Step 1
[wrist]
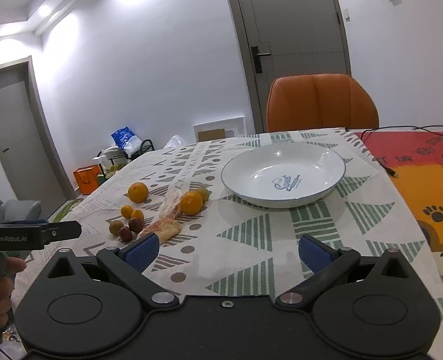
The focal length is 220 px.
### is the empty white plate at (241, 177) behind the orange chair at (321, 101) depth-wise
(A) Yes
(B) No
(B)

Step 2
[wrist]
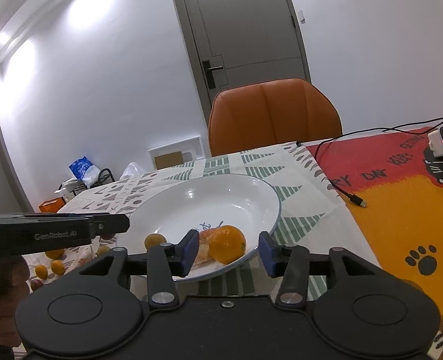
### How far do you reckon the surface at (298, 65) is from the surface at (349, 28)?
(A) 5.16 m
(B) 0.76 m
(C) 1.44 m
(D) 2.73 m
(B)

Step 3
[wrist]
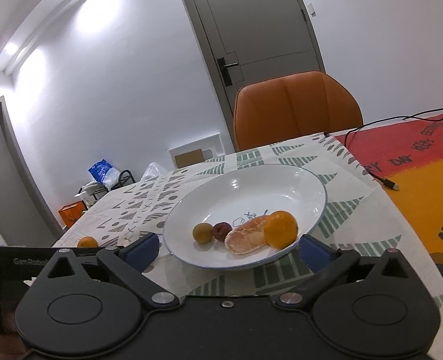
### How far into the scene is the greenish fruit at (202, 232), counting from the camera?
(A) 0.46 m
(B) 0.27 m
(B)

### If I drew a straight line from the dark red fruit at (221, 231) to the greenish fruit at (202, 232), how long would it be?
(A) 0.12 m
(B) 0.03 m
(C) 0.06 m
(B)

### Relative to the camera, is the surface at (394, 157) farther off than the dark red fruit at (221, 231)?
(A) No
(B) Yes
(B)

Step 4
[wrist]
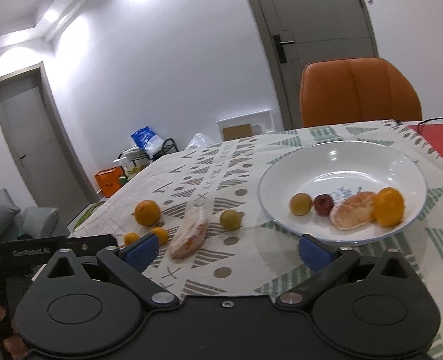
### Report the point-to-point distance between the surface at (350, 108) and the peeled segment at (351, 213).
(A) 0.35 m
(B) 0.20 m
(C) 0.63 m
(C)

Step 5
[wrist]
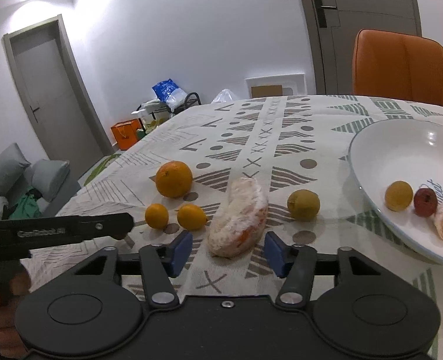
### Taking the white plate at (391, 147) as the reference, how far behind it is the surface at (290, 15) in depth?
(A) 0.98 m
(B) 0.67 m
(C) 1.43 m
(A)

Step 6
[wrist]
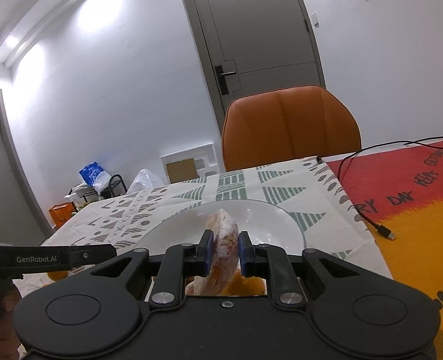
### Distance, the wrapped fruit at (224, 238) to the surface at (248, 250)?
0.03 m

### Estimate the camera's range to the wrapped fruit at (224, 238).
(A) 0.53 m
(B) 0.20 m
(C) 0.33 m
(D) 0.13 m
(D)

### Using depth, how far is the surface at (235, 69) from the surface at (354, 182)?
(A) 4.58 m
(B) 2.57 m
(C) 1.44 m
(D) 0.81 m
(C)

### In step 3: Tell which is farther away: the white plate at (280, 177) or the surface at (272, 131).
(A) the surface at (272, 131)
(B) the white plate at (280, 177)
(A)

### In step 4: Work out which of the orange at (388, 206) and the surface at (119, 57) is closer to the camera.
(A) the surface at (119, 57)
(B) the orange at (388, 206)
(B)

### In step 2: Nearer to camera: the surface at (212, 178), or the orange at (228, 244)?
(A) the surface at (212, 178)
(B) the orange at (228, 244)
(B)

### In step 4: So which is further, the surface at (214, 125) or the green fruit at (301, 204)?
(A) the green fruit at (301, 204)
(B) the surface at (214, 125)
(B)

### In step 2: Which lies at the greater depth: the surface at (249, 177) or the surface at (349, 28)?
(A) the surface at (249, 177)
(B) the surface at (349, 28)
(B)

